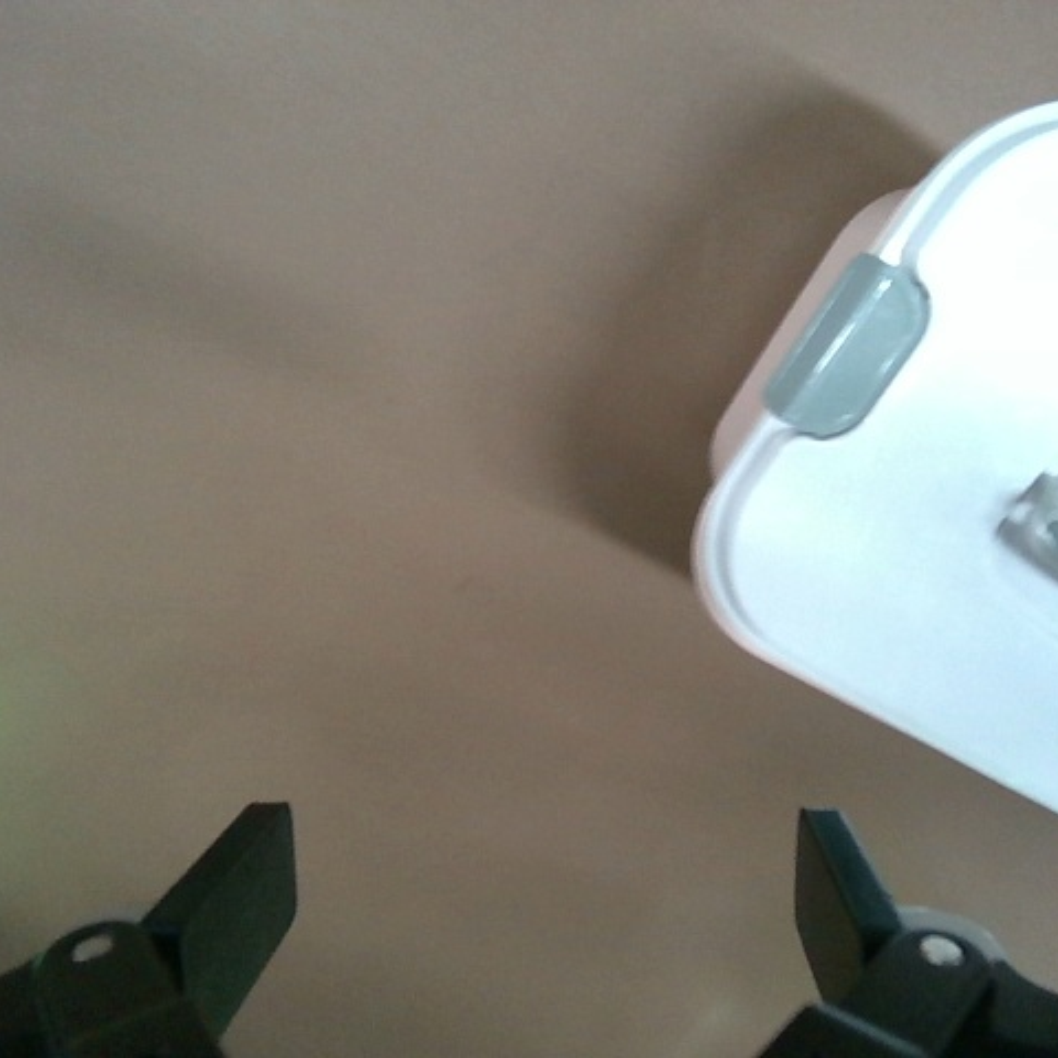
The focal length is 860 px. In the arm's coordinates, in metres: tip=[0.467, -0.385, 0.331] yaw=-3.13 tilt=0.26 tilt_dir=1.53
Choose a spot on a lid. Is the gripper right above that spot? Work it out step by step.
Lid: at (1001, 519)
Going straight down, the gripper lands at: (586, 444)
Error right in the picture: about 0.175 m
Error up in the picture: about -0.001 m
Picture right, in the arm's axes = (cos(yaw), sin(yaw)) = (cos(-3.13), sin(-3.13)) = (-1.000, -0.012)
Picture up, in the arm's axes = (-sin(yaw), cos(yaw)) = (0.012, -1.000)
Move = error right * picture right + error up * picture up = 0.175 * (-1.000, -0.012) + (-0.001) * (0.012, -1.000) = (-0.175, -0.001) m
Goal = tip + move = (0.467, -0.385) + (-0.175, -0.001) = (0.292, -0.386) m
Length of the move = sqrt((-0.175)^2 + (-0.001)^2) = 0.175 m
Lined up (within 0.02 m)? 0.175 >= 0.02, so no
